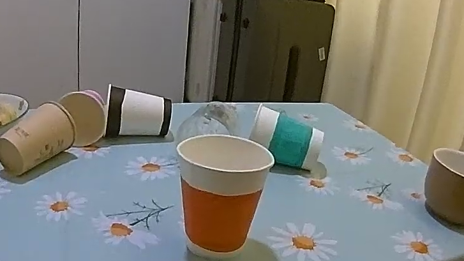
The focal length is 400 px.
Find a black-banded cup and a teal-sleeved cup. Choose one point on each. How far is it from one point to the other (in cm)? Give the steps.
Black-banded cup: at (137, 110), depth ≈ 52.7 cm
Teal-sleeved cup: at (287, 138), depth ≈ 48.3 cm
Offset across the image ≈ 20.0 cm
Depth offset = 52.7 − 48.3 = 4.4 cm
Straight-line distance = √(offset across the image² + depth offset²) = √(20.0² + 4.4²) = 20.5 cm
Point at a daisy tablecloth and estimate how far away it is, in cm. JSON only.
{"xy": [24, 233], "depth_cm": 34.1}
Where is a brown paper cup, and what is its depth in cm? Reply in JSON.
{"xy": [37, 147], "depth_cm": 42.9}
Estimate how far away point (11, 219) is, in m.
0.356
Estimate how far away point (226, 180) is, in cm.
29.2
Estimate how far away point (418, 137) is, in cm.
112.1
